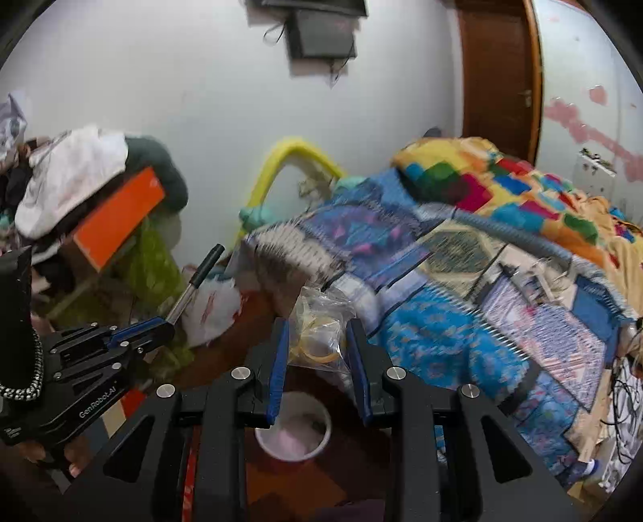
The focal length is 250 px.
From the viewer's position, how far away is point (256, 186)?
3.627ft

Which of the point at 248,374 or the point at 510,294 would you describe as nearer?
the point at 248,374

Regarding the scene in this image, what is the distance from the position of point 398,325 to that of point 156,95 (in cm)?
106.9

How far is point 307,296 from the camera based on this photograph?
14.4cm

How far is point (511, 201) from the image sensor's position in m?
0.563

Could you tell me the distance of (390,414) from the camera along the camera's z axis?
0.208 feet

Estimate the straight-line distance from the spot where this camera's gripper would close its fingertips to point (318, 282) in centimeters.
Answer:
28.8

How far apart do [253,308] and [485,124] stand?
286.3 centimetres

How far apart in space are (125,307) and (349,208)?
0.654 m

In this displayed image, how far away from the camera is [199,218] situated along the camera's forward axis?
1008 mm

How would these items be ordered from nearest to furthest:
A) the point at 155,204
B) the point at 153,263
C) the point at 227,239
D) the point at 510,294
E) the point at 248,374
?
1. the point at 248,374
2. the point at 510,294
3. the point at 155,204
4. the point at 153,263
5. the point at 227,239

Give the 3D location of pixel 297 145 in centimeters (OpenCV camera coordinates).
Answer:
(-8.1, -58.1, 110.4)

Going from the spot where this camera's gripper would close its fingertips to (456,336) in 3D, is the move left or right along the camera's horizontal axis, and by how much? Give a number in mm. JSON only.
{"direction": "right", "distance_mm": 216}

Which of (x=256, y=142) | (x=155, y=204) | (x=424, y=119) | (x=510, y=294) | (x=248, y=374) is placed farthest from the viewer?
(x=424, y=119)

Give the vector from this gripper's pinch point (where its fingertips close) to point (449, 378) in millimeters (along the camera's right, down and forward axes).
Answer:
(206, 136, 180)

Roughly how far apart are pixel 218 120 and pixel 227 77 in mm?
201

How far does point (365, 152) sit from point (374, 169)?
0.563 feet

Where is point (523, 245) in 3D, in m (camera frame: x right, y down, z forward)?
(0.546, -0.053, 0.472)

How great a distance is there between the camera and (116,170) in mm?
416

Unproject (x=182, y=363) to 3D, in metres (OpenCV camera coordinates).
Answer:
(-0.502, 0.372, 0.798)

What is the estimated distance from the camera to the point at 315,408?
1.737 feet

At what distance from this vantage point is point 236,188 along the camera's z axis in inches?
41.92

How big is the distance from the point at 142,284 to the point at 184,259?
0.545m

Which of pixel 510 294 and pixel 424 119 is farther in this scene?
pixel 424 119

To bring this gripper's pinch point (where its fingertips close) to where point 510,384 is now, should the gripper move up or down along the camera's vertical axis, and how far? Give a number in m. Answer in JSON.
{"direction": "down", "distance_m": 0.136}

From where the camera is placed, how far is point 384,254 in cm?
47.0
